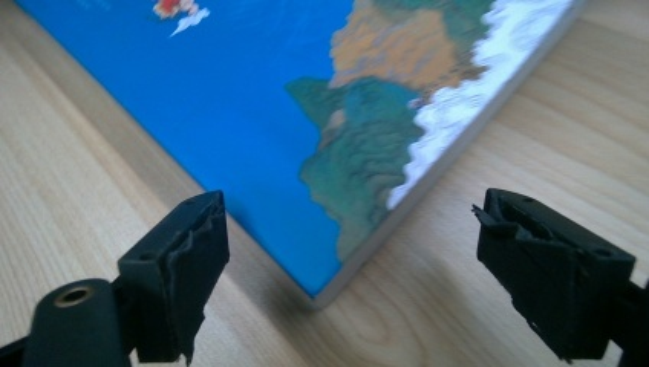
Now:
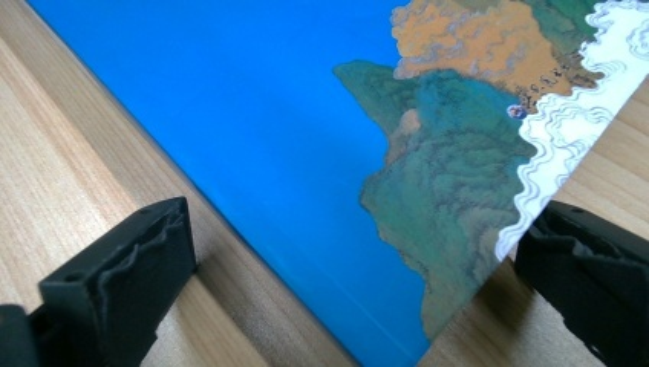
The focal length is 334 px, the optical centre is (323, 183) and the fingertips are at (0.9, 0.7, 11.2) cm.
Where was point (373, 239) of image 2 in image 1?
[306, 201]
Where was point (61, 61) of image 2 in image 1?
[95, 94]
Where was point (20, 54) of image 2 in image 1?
[66, 91]
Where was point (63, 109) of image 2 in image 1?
[99, 130]
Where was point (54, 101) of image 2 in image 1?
[92, 124]
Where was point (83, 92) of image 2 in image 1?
[112, 115]
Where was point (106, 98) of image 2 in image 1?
[128, 119]
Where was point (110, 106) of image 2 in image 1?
[133, 124]
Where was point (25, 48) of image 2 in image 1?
[69, 86]
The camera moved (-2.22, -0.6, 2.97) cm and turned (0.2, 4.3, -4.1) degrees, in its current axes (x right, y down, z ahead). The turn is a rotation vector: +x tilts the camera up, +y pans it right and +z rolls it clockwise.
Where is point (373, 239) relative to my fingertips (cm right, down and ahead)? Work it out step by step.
In image 1: (306, 201)
Lens distortion: small
Without the rotation = (306, 201) rotated by (-0.2, -4.3, 4.1) degrees = (279, 200)
Parallax in x = 279 - 373 = -94 px
Pixels from centre = 279 - 323 = -44 px
Depth = (focal length · move right - pixels from centre · move ahead) / parallax = (334 · (-2.22) - (-44) · 2.97) / (-94) = (-741.48 - (-130.68)) / (-94) = -610.8 / (-94) = 6.5 cm
Right of the camera = (x - centre x) · depth / focal length = (373 - 323) · 6.5 / 334 = 1.0 cm
Down from the camera = (y - centre y) · depth / focal length = (239 - 183) · 6.5 / 334 = 1.1 cm
From the fingertips = (right, down, depth) - fingertips = (1.0, 1.1, 6.5) - (0.9, 0.7, 11.2) = (0.1, 0.4, -4.7) cm
Between the fingers? maybe
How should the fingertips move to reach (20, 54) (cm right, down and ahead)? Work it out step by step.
In image 1: (66, 91)
Lens distortion: small, but the point shifts too little to triangulate reliably
Depth by eye ≈ 13.3 cm
Right of the camera = (x - centre x) · depth / focal length = (20 - 323) · 13.3 / 334 = -12.1 cm
Down from the camera = (y - centre y) · depth / focal length = (54 - 183) · 13.3 / 334 = -5.1 cm
From the fingertips = (right, down, depth) - fingertips = (-12.1, -5.1, 13.3) - (0.9, 0.7, 11.2) = (-13.0, -5.8, 2.1) cm
Between the fingers? no
